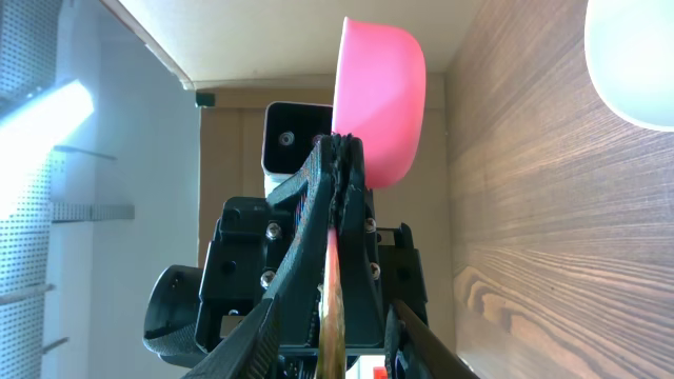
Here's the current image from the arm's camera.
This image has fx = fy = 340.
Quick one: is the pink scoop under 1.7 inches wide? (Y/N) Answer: Y.
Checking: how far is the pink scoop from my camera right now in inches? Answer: 5 inches.
